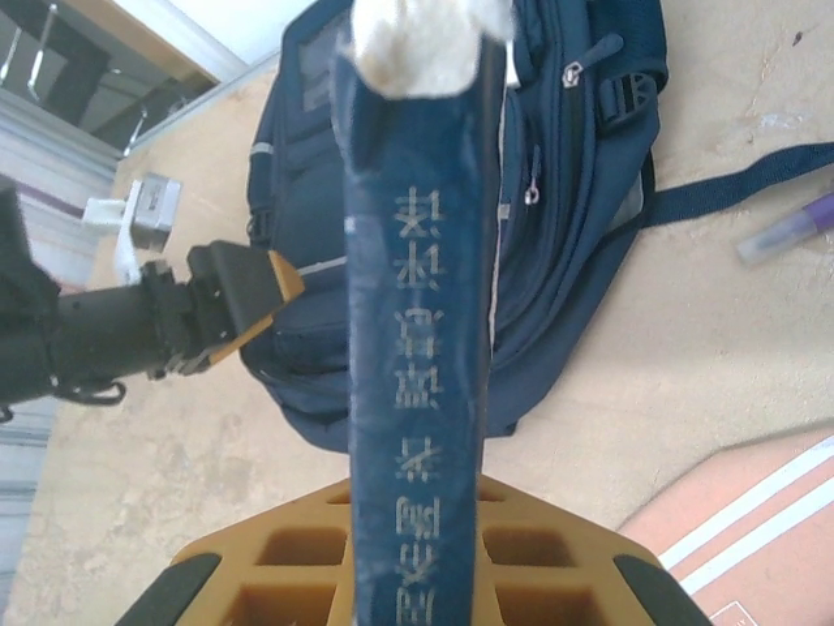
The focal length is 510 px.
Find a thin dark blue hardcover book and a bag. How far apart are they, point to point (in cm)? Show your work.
Thin dark blue hardcover book: pixel (421, 157), depth ≈ 4.6 cm
Bag: pixel (589, 59), depth ≈ 32.0 cm
Offset across the image ≈ 18.0 cm
Depth offset = 32.0 - 4.6 = 27.4 cm
Distance = sqrt(offset across the image^2 + depth offset^2) = sqrt(18.0^2 + 27.4^2) = 32.8 cm
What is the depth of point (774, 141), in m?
0.297
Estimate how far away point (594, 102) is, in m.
0.319
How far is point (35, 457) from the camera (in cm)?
71.9
